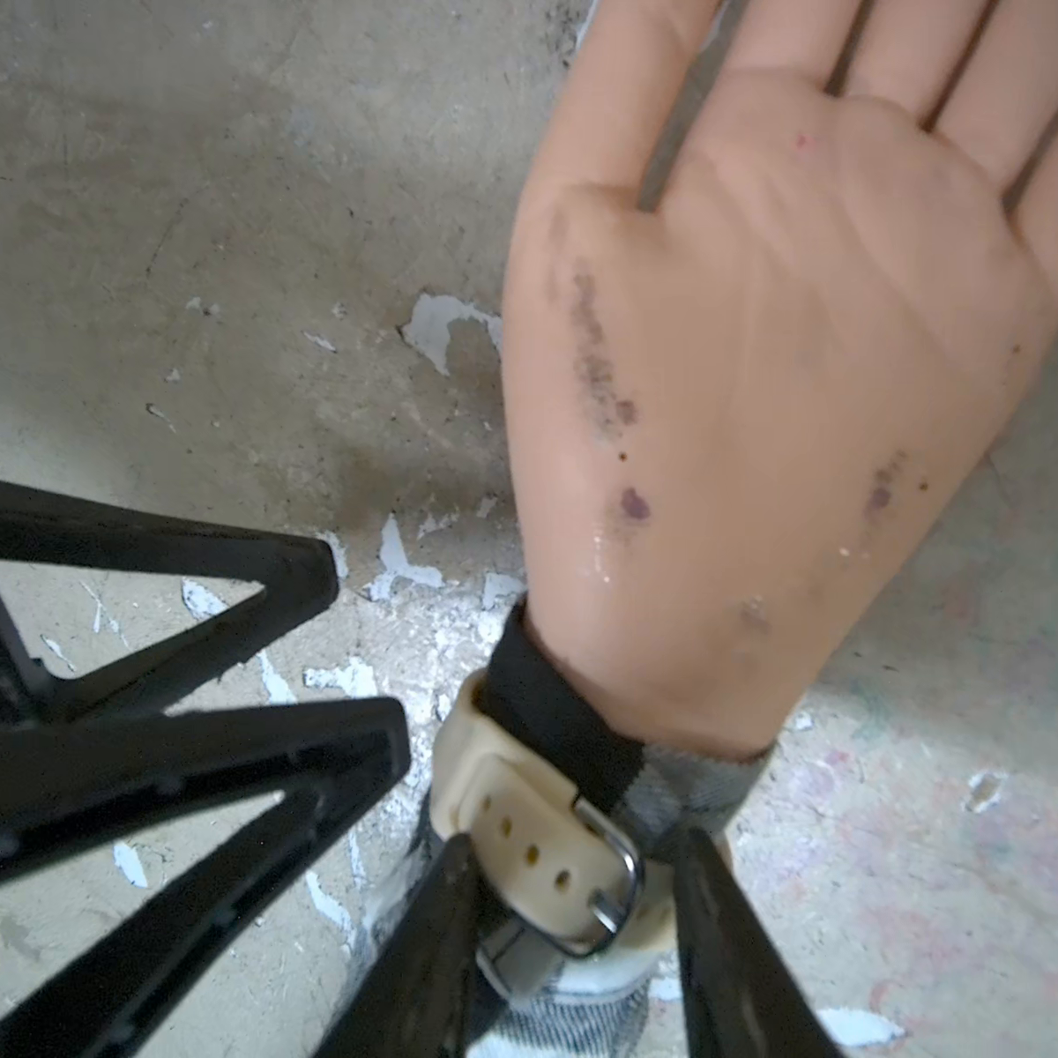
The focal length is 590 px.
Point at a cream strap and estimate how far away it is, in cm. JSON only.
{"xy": [567, 872], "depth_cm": 9.2}
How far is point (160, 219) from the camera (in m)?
0.163
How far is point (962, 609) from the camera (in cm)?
12.4
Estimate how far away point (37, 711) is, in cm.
11.9
